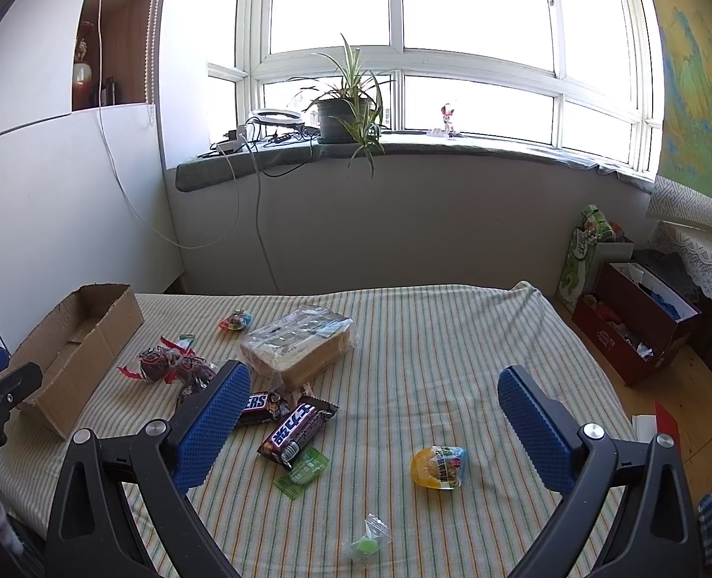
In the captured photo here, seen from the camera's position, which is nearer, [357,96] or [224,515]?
[224,515]

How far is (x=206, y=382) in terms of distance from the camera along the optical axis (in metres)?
0.27

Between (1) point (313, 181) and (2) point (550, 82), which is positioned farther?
(2) point (550, 82)

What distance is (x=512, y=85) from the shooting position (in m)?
1.11

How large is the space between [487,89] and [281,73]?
3.342ft

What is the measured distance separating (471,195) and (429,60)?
93.3cm

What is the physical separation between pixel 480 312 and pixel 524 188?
1.647ft

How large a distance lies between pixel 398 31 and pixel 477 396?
5.017 feet

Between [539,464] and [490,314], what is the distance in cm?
33.2

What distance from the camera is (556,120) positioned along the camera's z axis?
3.860 feet

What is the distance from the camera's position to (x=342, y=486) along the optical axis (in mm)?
199

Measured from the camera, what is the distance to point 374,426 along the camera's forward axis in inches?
9.87

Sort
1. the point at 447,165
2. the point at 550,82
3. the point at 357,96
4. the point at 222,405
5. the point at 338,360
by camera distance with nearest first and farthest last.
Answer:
the point at 222,405 < the point at 338,360 < the point at 357,96 < the point at 447,165 < the point at 550,82

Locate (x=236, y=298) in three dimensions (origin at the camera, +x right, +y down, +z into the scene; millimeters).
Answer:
(-186, 16, 445)

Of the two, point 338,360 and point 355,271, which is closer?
point 338,360

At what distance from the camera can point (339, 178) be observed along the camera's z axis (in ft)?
2.24

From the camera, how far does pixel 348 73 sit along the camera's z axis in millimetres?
622

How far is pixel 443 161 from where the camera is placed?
25.88 inches

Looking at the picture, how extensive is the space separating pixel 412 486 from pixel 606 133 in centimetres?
205.2

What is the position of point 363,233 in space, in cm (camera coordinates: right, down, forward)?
(1.7, -13.9, 74.8)

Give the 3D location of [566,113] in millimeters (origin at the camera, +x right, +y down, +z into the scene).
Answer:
(1139, -954, 1144)

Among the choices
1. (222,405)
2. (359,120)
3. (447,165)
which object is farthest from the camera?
(447,165)

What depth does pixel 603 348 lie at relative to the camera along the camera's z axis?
23.07 inches
